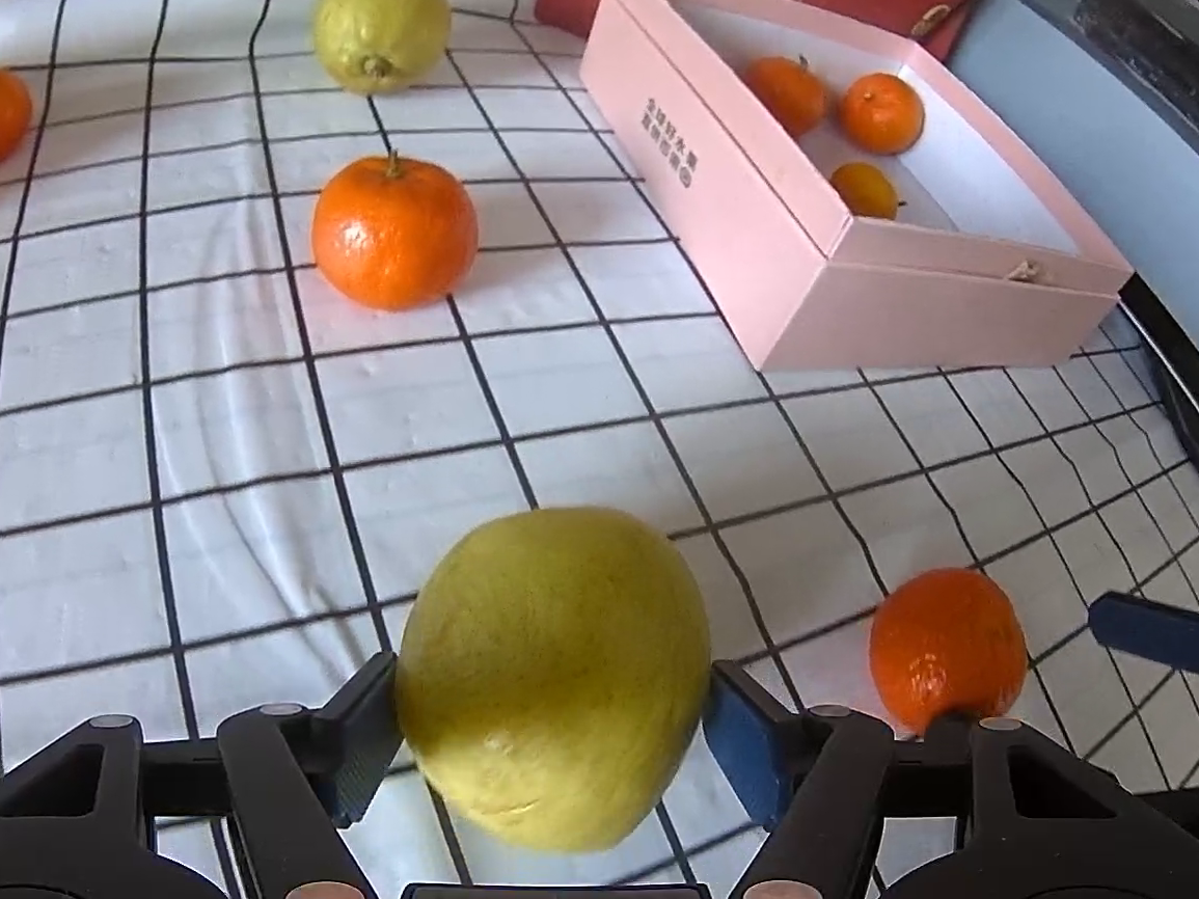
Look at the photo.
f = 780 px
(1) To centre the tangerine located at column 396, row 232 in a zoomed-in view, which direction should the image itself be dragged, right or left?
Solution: right
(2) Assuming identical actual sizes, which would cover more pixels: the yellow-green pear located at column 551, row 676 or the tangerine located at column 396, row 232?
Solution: the yellow-green pear
